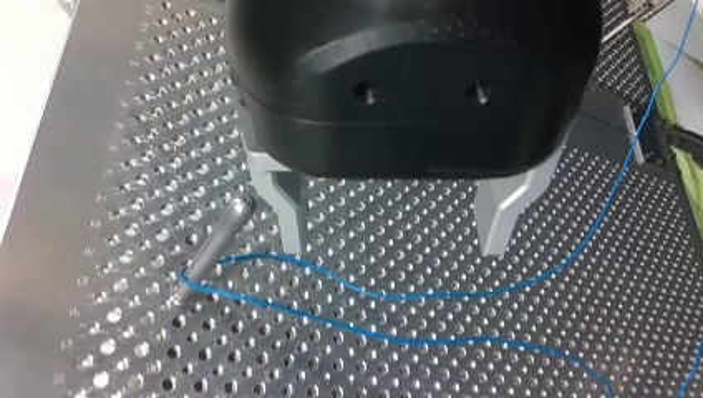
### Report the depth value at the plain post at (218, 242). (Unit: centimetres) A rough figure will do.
26

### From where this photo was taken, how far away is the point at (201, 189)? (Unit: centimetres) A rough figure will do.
39

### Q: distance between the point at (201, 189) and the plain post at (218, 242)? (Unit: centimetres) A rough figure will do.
14

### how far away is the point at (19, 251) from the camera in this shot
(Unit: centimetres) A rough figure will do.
32

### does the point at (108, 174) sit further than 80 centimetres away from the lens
No

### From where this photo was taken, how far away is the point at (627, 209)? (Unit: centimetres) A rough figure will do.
65

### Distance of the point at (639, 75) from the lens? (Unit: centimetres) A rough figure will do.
81

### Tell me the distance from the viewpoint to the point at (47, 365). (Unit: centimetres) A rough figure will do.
30

